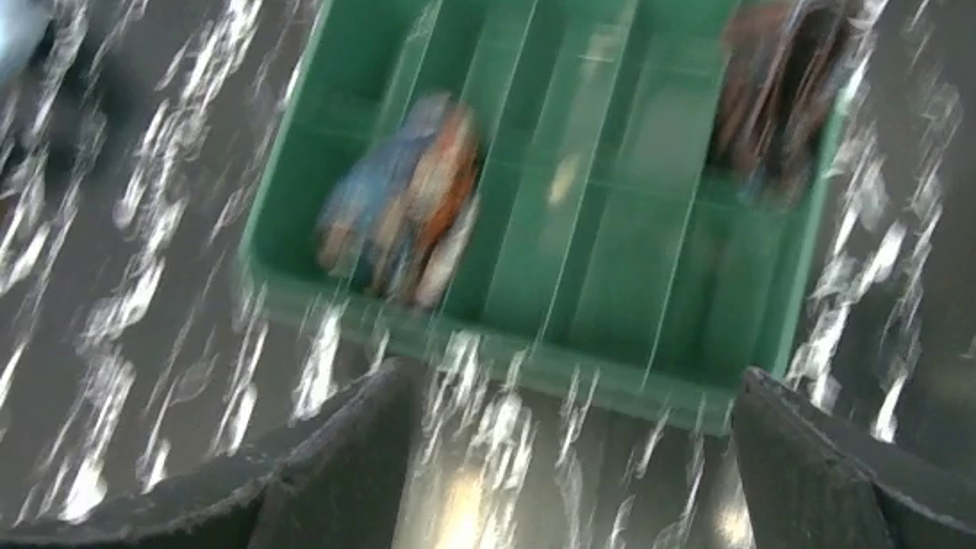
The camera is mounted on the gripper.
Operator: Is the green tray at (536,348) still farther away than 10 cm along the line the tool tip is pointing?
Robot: Yes
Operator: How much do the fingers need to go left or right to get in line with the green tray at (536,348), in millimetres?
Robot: My estimate is 21 mm left.
